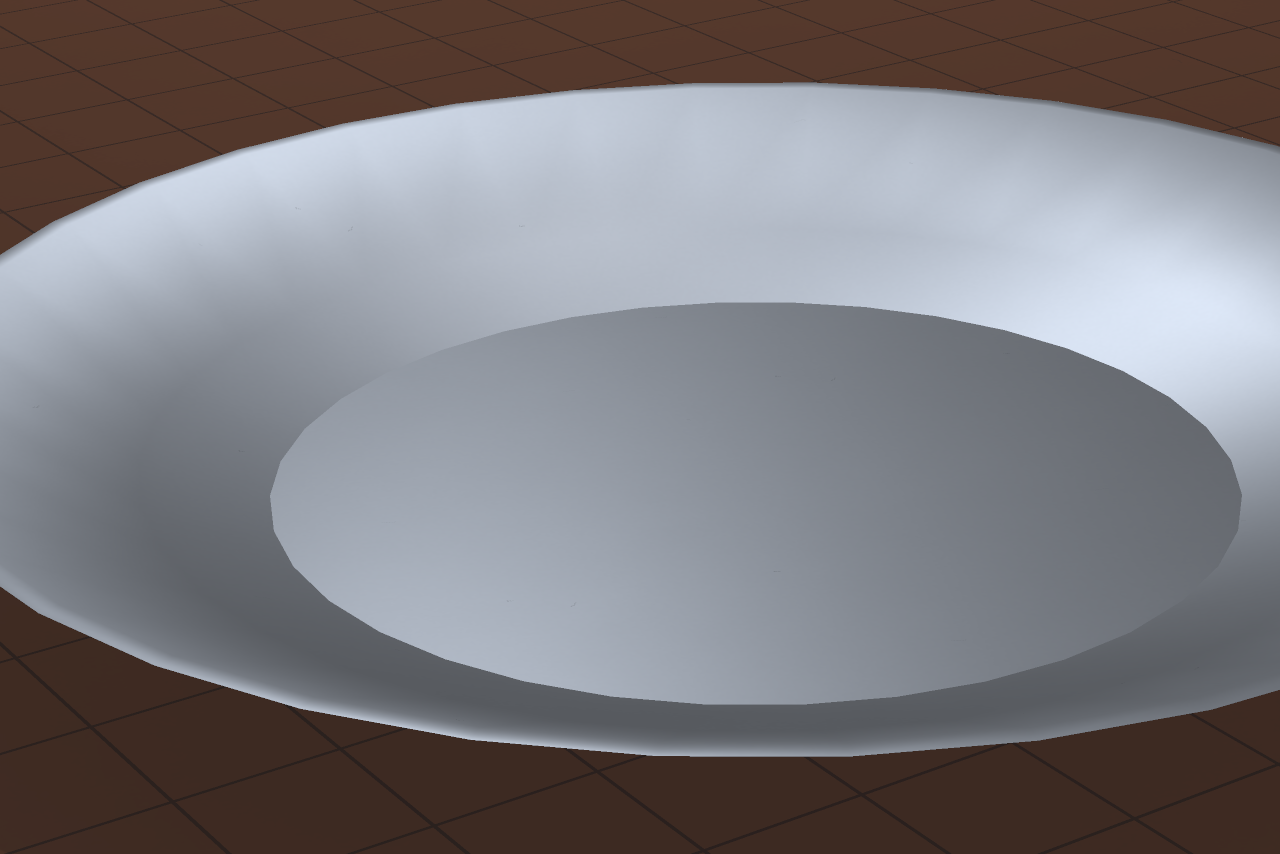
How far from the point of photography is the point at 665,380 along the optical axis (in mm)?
515

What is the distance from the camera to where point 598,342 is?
530mm

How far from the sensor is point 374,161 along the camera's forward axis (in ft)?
1.832

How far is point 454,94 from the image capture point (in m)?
0.658

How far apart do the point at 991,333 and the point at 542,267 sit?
0.240ft

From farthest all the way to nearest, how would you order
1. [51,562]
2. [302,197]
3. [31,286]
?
[302,197]
[31,286]
[51,562]

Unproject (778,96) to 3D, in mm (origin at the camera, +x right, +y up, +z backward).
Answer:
(23, 56, -578)

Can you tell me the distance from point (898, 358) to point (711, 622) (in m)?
0.094

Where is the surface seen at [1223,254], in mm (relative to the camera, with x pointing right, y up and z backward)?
(90, 27, -531)

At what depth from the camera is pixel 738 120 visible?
574mm

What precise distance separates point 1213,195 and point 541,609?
15.4cm

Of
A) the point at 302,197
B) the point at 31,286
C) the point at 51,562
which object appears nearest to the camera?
the point at 51,562

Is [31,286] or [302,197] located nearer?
[31,286]

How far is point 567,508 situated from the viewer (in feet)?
1.553

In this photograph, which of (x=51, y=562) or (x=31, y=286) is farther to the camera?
(x=31, y=286)

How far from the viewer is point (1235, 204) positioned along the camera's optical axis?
0.539 meters

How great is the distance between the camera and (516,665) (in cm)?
43.1

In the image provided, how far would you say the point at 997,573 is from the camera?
1.485ft

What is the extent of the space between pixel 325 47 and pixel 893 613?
0.282 meters

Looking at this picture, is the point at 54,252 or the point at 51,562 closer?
the point at 51,562

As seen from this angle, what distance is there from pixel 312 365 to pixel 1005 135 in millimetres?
126

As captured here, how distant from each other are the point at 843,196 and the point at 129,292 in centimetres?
12.1

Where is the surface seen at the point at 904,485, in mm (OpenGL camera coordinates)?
(37, -8, -479)
